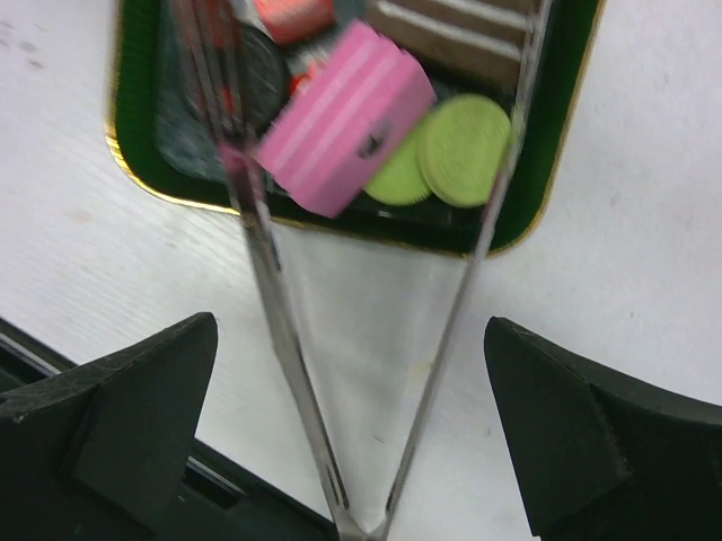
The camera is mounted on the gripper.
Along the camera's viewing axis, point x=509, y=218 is 195 millimeters out.
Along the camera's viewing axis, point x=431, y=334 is 220 millimeters out.
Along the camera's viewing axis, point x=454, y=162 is 183 millimeters out.
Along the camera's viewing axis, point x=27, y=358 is 224 millimeters out.
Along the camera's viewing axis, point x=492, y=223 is 198 millimeters out.
